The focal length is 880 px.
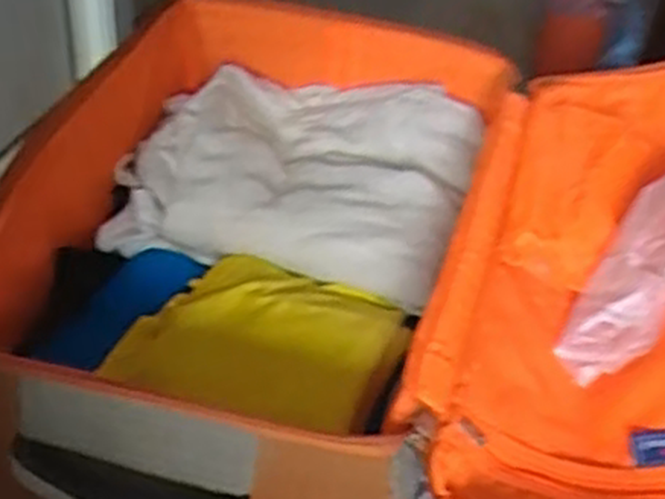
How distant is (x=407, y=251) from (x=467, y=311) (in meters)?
0.154

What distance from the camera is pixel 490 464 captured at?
23.48 inches

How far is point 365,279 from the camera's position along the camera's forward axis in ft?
2.629

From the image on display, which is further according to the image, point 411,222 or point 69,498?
point 411,222

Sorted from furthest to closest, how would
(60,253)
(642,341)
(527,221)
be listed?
(60,253) → (527,221) → (642,341)

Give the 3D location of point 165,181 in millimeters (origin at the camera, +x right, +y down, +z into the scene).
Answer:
(-169, -68, 886)

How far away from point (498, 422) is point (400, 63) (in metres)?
0.555

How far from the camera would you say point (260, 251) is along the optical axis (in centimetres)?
82.9

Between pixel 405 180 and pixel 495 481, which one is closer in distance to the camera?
pixel 495 481

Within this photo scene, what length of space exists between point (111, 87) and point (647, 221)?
0.512 meters

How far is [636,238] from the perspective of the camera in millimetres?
727

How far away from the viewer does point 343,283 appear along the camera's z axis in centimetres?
80.0

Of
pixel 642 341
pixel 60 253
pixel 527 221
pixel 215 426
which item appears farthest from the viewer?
pixel 60 253

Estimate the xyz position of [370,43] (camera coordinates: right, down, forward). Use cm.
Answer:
(4.5, -24.4, 103.8)

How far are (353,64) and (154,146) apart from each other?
273mm

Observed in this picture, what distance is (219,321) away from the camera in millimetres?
744

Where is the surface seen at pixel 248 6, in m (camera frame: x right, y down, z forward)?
(-0.090, -0.260, 0.938)

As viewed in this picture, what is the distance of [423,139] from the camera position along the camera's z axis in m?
0.940

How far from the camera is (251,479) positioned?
0.562 meters

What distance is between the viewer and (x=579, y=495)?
23.29 inches

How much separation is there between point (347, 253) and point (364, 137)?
181 millimetres

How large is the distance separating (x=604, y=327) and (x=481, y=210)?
13.9cm

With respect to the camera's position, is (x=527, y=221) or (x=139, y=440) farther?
(x=527, y=221)
